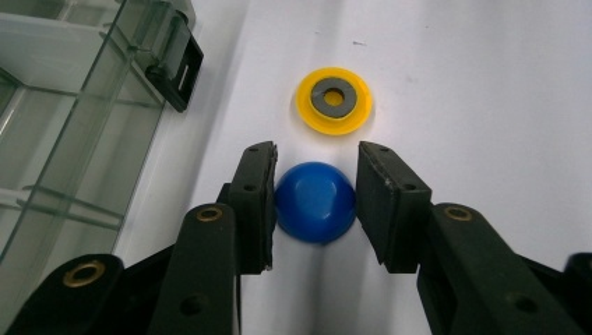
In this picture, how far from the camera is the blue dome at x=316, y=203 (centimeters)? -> 9.2 centimeters.
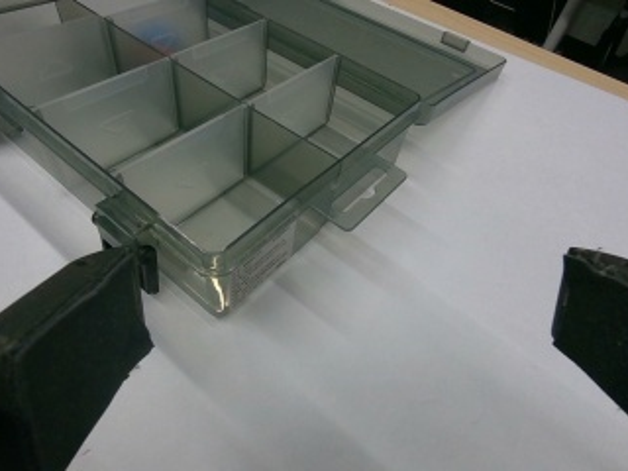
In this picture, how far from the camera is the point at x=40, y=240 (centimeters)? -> 16.9 centimeters.
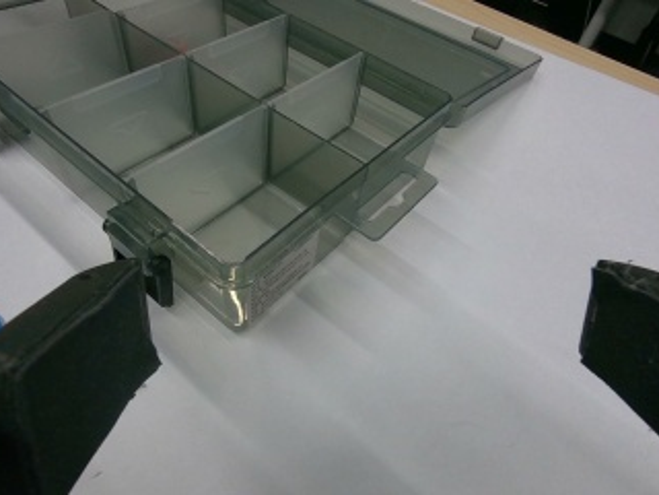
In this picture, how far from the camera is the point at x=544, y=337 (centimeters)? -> 17.0 centimeters.
